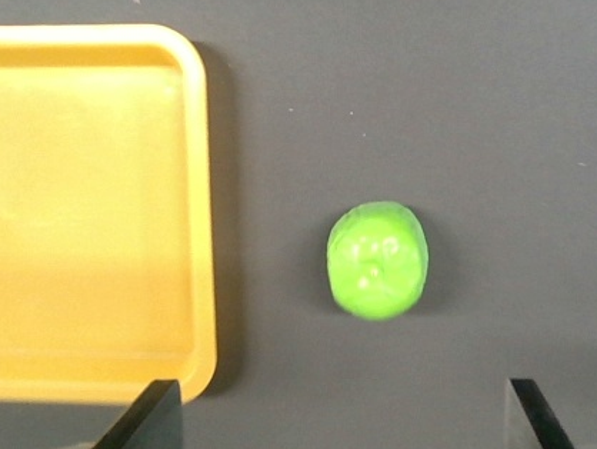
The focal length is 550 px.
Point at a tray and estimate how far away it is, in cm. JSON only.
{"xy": [62, 258], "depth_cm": 41.2}
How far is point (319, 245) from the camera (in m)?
0.402
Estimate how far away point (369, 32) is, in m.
0.382
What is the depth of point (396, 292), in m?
0.334
